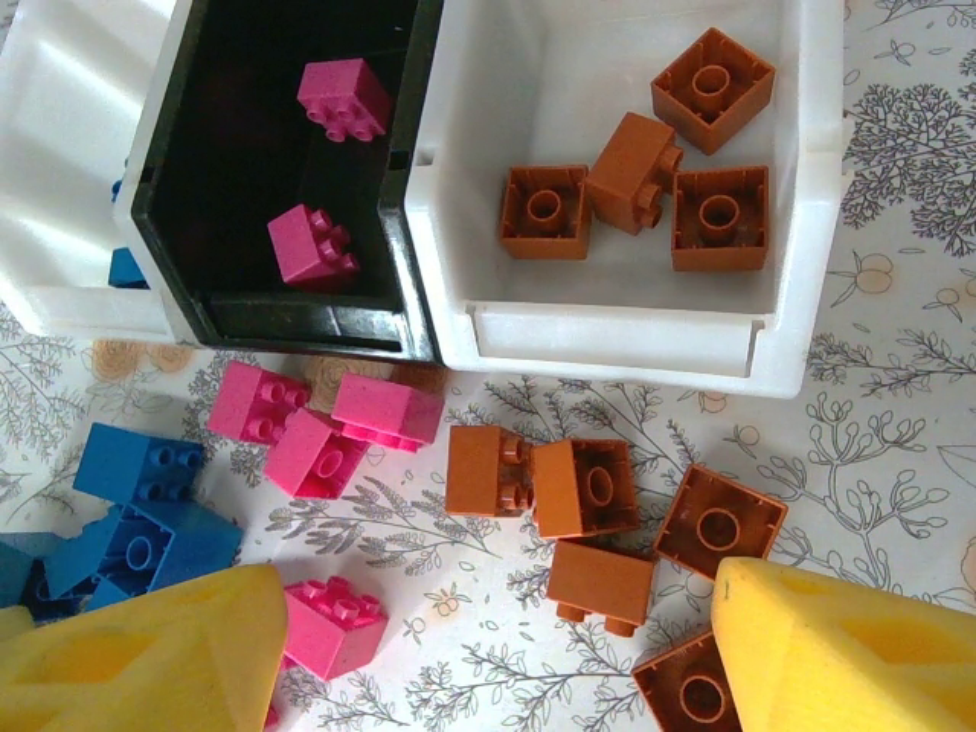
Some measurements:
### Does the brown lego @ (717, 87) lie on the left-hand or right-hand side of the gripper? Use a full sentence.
To grasp the brown lego @ (717, 87), the jaws have to slide right.

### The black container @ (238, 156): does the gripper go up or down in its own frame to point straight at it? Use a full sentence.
For pointing at the black container @ (238, 156), the required vertical shift in the gripper's own frame is up.

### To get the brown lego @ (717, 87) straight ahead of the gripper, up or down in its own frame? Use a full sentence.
For pointing at the brown lego @ (717, 87), the required vertical shift in gripper coordinates is up.

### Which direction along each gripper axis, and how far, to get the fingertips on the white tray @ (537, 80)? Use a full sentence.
Using the gripper's own axes, the move from the fingertips to the white tray @ (537, 80) is 2.1 centimetres right, 7.5 centimetres up and 22.9 centimetres forward.

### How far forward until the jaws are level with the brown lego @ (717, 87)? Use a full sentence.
The approach-axis offset between the TCP and the brown lego @ (717, 87) is 18.1 centimetres.

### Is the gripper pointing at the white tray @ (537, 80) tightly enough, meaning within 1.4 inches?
no

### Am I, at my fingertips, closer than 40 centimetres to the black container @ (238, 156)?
yes

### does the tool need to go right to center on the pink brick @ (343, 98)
no

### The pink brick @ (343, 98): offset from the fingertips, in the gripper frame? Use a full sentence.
The hand-frame displacement from the fingertips to the pink brick @ (343, 98) is 6.7 centimetres left, 6.8 centimetres up and 22.6 centimetres forward.

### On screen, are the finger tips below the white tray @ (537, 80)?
Yes.

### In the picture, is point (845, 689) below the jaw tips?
Yes.

